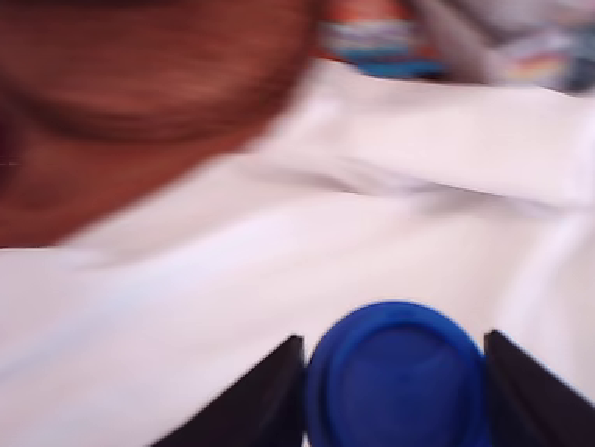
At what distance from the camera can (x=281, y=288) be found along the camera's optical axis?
32.7 centimetres

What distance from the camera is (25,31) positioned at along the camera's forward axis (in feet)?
1.395

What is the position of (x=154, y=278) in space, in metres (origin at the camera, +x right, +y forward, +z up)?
(-0.064, 0.330, -0.025)

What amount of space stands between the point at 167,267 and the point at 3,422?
3.50 inches

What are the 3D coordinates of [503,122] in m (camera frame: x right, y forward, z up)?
(0.101, 0.336, 0.050)

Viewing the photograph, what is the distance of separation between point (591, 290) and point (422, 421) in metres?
0.217

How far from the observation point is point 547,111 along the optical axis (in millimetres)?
339

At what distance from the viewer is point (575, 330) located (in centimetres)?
29.7

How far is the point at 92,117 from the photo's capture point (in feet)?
1.283

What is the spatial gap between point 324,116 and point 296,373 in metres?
0.255

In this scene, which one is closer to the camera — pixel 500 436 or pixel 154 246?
pixel 500 436

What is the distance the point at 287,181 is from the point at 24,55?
0.175 meters

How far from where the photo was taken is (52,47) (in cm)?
41.6

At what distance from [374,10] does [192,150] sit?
0.132 metres

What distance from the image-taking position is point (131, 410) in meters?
0.300

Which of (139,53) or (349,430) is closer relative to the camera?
(349,430)

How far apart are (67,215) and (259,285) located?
0.113 m

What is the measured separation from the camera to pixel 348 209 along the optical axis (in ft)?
1.139

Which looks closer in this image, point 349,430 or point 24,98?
point 349,430

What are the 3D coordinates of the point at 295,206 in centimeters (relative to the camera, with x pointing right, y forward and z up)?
(-0.1, 35.1, 0.9)

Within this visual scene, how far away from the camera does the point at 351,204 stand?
34.8 centimetres
